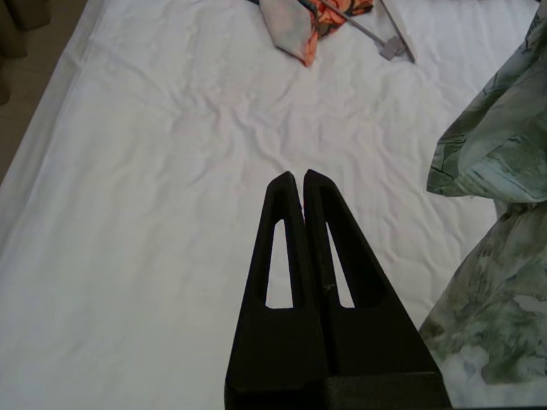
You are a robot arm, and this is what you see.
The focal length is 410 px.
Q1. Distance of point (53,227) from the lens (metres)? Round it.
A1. Depth: 0.57 metres.

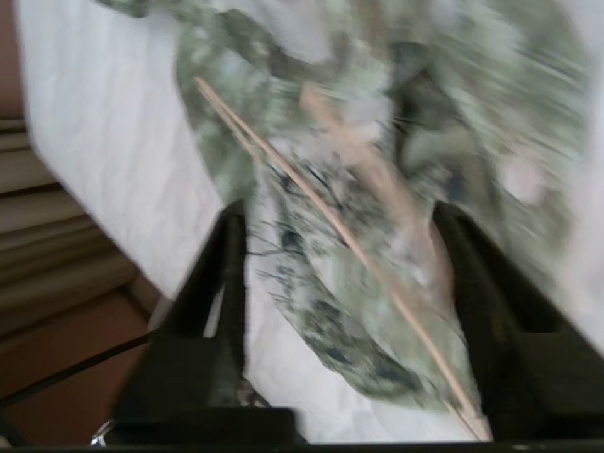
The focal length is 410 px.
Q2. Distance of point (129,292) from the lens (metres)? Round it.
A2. Depth: 2.04 metres.

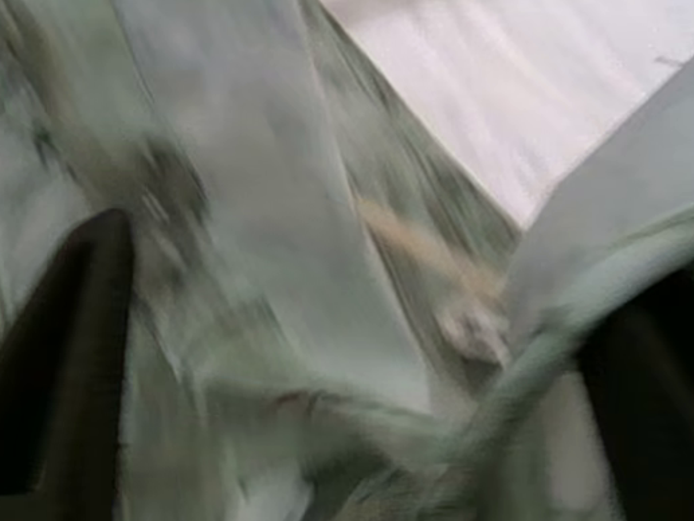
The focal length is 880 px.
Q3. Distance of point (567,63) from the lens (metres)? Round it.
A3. Depth: 0.73 metres.

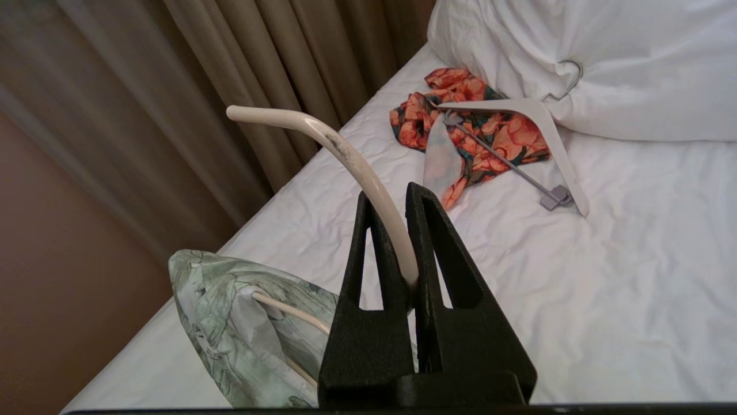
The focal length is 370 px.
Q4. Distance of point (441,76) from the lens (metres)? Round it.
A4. Depth: 1.00 metres.

